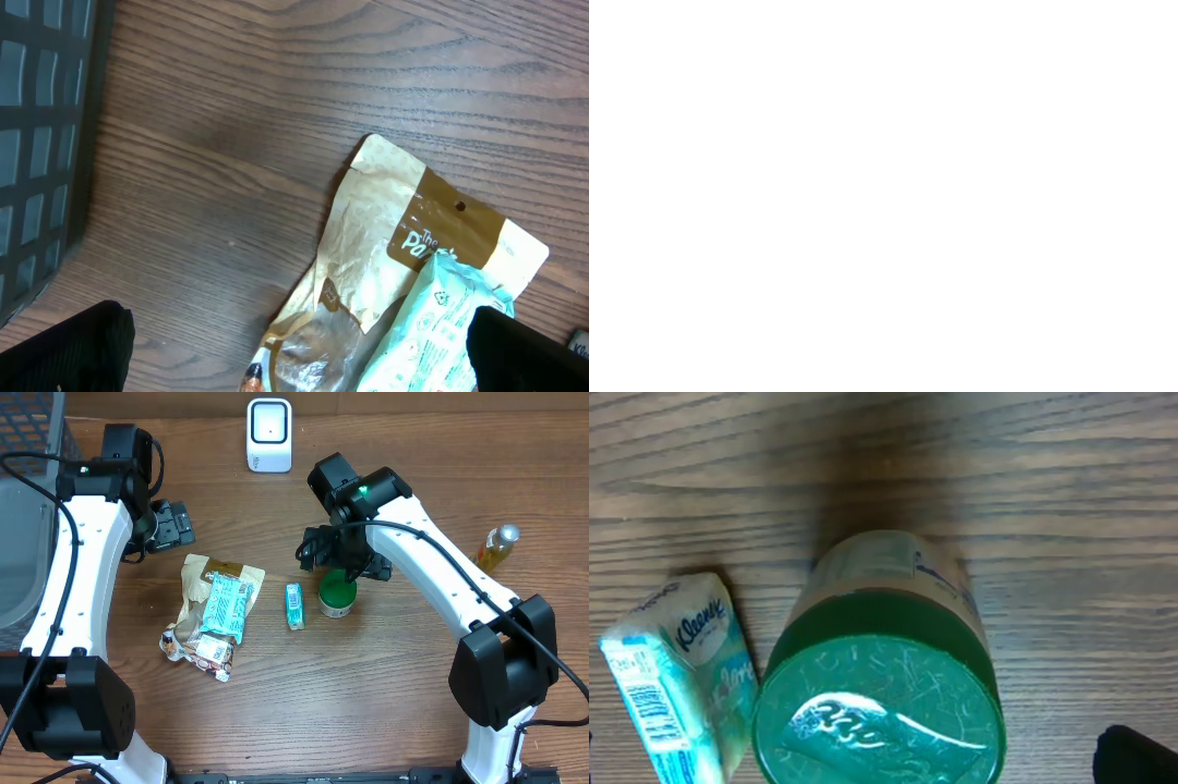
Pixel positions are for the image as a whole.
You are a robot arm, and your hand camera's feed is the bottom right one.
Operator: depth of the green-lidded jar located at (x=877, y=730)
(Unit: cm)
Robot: 12.4
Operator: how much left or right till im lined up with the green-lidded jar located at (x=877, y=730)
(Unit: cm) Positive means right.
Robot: 0.6
